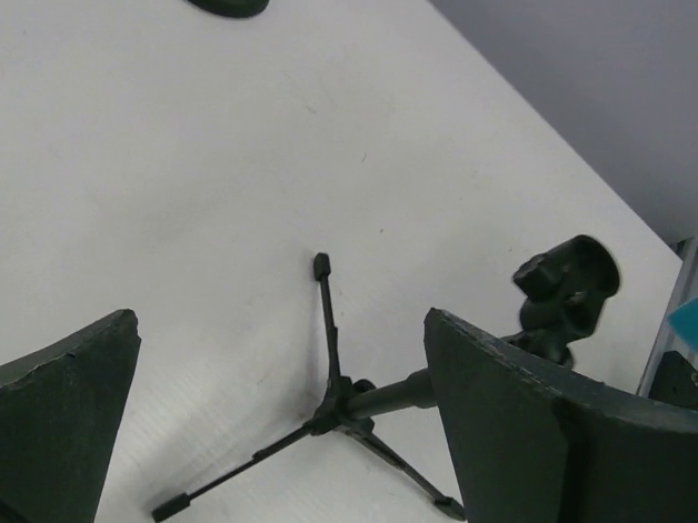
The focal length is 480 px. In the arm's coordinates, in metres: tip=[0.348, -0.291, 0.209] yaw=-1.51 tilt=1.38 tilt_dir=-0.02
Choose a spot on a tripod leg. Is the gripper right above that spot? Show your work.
Tripod leg: pixel (179, 501)
Going straight down, the gripper lands at: (175, 418)
Error right in the picture ≈ 0.006 m
Error up in the picture ≈ -0.047 m
Picture right, in the arm's axes = (cos(yaw), sin(yaw)) = (cos(-1.51), sin(-1.51)) = (0.061, -0.998)
Picture up, in the arm's axes = (-sin(yaw), cos(yaw)) = (0.998, 0.061)
Move = error right · picture right + error up · picture up = 0.006 · (0.061, -0.998) + (-0.047) · (0.998, 0.061) = (-0.047, -0.009) m
Target = tip + move = (0.348, -0.291) + (-0.047, -0.009) = (0.301, -0.300) m
Length of the move = √((-0.047)² + (-0.009)²) = 0.048 m
Lined up (within 0.02 m)? 0.048 ≥ 0.02, so no
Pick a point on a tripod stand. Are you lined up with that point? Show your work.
Tripod stand: pixel (349, 405)
Going straight down, the gripper lands at: (175, 418)
Error right in the picture ≈ 0.098 m
Error up in the picture ≈ 0.007 m
Picture right, in the arm's axes = (cos(yaw), sin(yaw)) = (cos(-1.51), sin(-1.51)) = (0.061, -0.998)
Picture up, in the arm's axes = (-sin(yaw), cos(yaw)) = (0.998, 0.061)
Move = error right · picture right + error up · picture up = 0.098 · (0.061, -0.998) + 0.007 · (0.998, 0.061) = (0.013, -0.097) m
Target = tip + move = (0.348, -0.291) + (0.013, -0.097) = (0.361, -0.388) m
Length of the move = √(0.013² + (-0.097)²) = 0.098 m
Lined up (within 0.02 m)? 0.098 ≥ 0.02, so no
